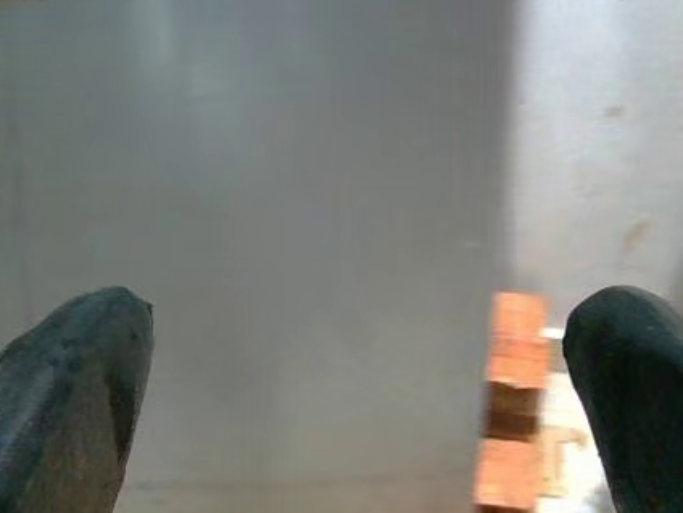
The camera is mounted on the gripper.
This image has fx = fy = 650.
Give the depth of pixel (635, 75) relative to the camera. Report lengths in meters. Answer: Around 0.836 meters
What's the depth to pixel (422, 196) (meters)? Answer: Around 0.437 meters
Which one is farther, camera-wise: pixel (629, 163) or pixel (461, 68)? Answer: Pixel (629, 163)
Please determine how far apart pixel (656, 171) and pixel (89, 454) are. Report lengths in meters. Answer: Around 0.952 meters
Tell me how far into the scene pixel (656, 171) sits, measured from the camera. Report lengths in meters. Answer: Around 0.898 meters
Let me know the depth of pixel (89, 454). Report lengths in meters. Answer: Around 0.072 meters
